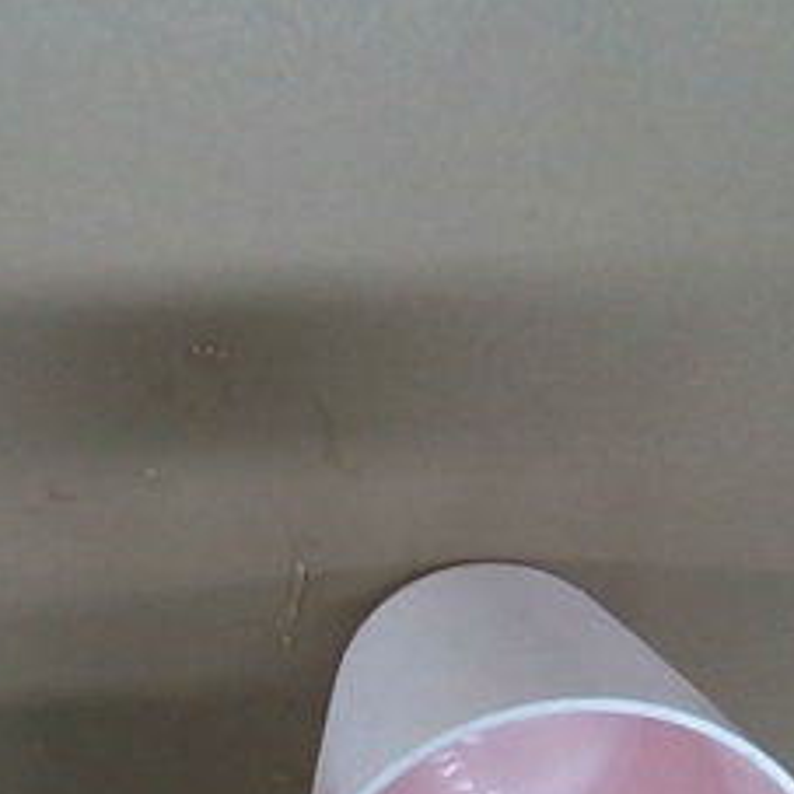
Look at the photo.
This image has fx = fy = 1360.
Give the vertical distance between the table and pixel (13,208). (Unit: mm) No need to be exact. Around 0 millimeters.
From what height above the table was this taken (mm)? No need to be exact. Around 238 millimeters.
